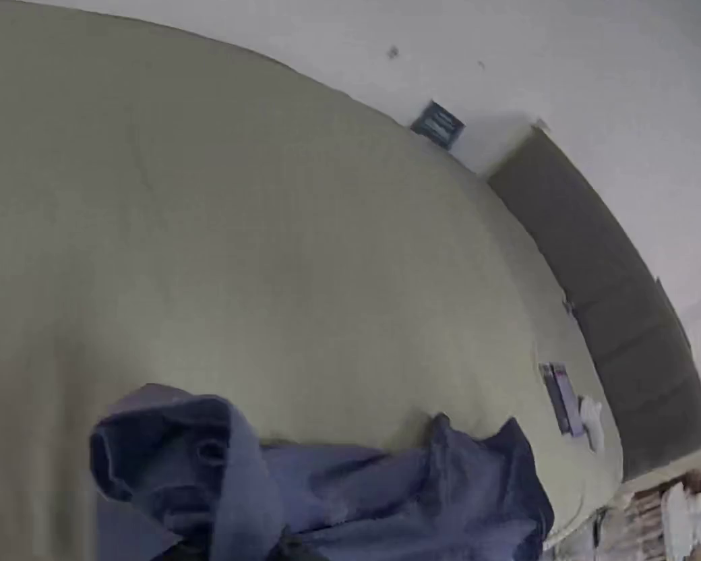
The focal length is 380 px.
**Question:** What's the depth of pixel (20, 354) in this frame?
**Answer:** 7.2 in

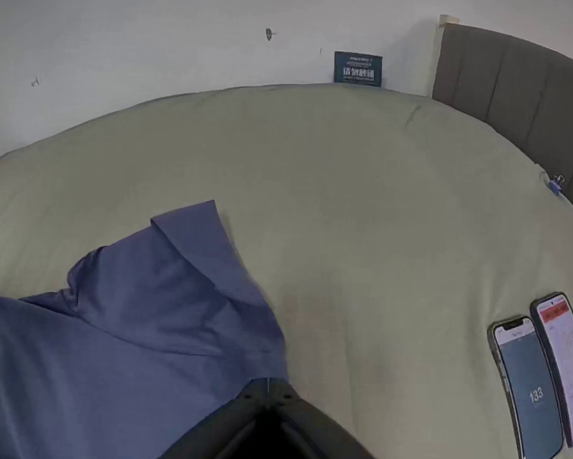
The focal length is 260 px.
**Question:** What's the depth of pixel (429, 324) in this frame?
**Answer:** 6.9 in

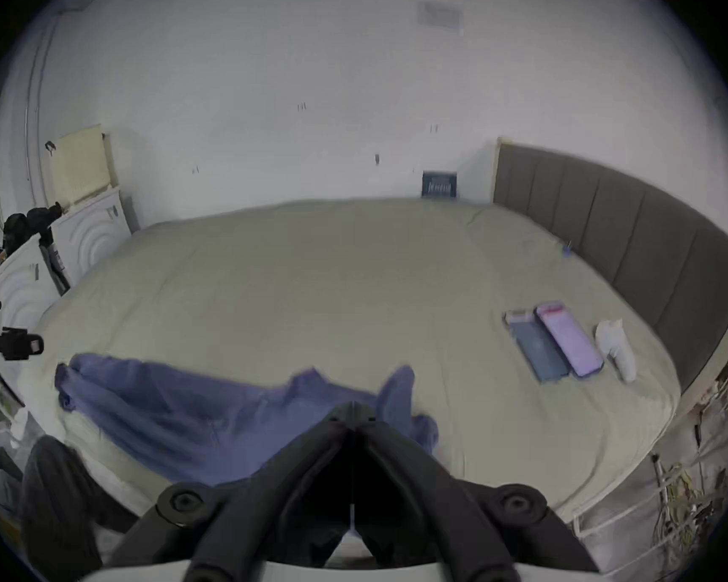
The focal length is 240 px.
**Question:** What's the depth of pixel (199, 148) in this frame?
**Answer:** 36.5 in

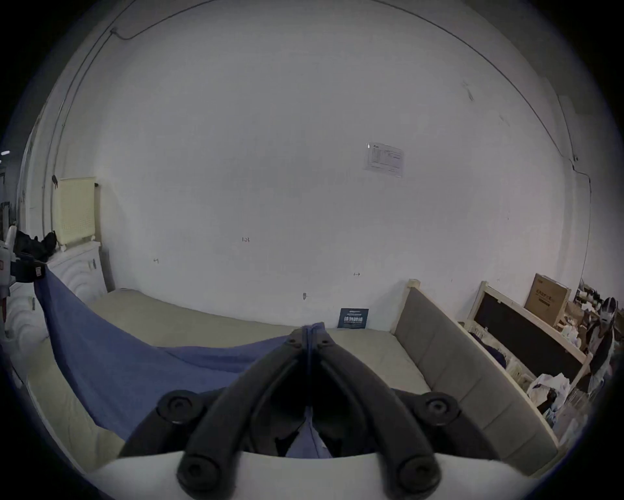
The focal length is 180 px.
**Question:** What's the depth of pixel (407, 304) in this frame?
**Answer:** 36.7 in

